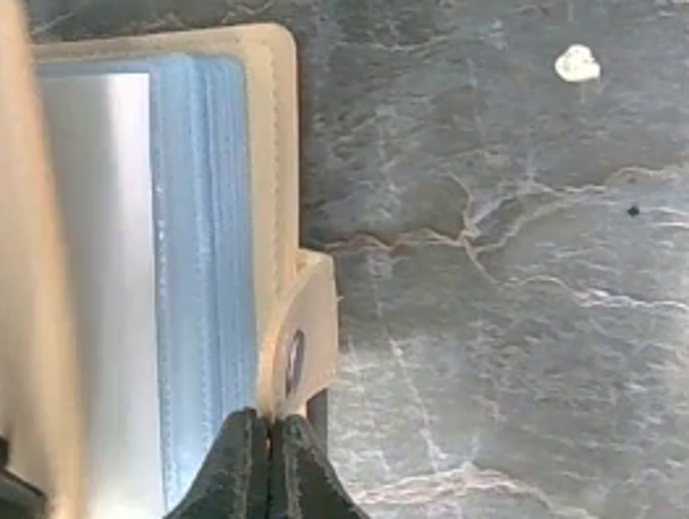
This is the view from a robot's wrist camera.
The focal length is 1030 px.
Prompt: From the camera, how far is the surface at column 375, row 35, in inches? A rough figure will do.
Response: roughly 8 in

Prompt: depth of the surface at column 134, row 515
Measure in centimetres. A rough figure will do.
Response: roughly 19 cm

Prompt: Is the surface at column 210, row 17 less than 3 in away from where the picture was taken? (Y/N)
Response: N

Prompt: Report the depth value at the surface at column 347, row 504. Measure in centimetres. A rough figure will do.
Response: roughly 11 cm

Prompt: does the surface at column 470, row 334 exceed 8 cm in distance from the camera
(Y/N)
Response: Y

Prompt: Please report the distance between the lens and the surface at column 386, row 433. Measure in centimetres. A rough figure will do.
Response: roughly 20 cm

